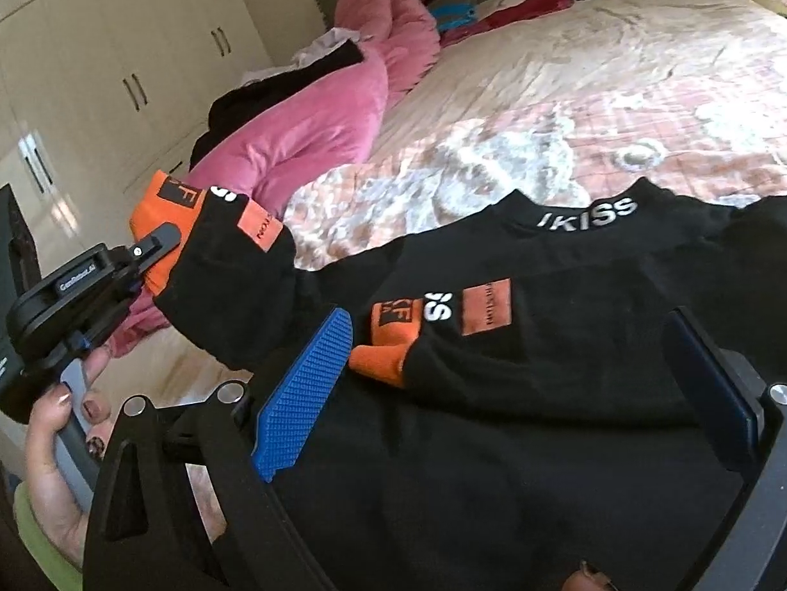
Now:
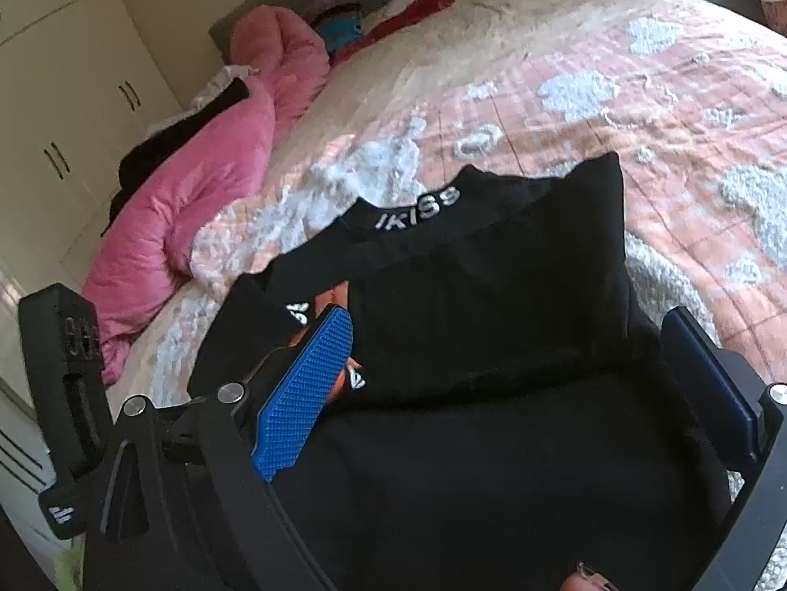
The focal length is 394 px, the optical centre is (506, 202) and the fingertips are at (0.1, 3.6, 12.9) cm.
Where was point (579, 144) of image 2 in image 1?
[750, 178]
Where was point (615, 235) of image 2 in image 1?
out of view
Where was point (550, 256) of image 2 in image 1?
[746, 288]
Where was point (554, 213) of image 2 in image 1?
[744, 245]
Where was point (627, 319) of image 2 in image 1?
out of view
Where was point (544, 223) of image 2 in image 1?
[734, 253]
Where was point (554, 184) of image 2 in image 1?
[736, 214]
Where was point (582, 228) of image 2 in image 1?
[777, 266]
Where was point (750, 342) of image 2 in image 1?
out of view
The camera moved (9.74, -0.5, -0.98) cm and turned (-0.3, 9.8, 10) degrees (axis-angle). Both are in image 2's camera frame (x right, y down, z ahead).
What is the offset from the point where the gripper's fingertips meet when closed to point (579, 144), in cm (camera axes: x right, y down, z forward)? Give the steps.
In image 1: (750, 178)
Lens distortion: too large to triangulate
Depth by eye ≈ 36.6 cm
Right of the camera = (x - centre x) · depth / focal length = (579 - 506) · 36.6 / 394 = 6.8 cm
Down from the camera = (y - centre y) · depth / focal length = (144 - 202) · 36.6 / 394 = -5.4 cm
Offset = (right, down, depth) - fingertips = (6.8, -5.4, 36.6) - (0.1, 3.6, 12.9) = (6.7, -9.0, 23.7) cm
Between the fingers? no
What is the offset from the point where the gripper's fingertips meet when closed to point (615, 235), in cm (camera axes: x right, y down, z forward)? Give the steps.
In image 1: out of view, so can't triangulate
Depth by eye ≈ 23.4 cm
Right of the camera = (x - centre x) · depth / focal length = (615 - 506) · 23.4 / 394 = 6.5 cm
Down from the camera = (y - centre y) · depth / focal length = (235 - 202) · 23.4 / 394 = 2.0 cm
Offset = (right, down, depth) - fingertips = (6.5, 2.0, 23.4) - (0.1, 3.6, 12.9) = (6.4, -1.6, 10.5) cm
Between the fingers? no
